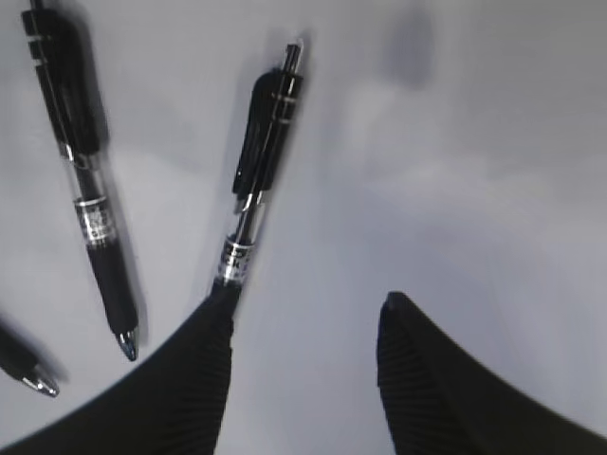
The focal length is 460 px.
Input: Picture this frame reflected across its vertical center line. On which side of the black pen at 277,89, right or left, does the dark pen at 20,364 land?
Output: right
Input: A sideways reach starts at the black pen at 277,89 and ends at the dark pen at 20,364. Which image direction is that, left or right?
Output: left
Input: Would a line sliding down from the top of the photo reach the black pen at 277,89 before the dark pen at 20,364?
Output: yes
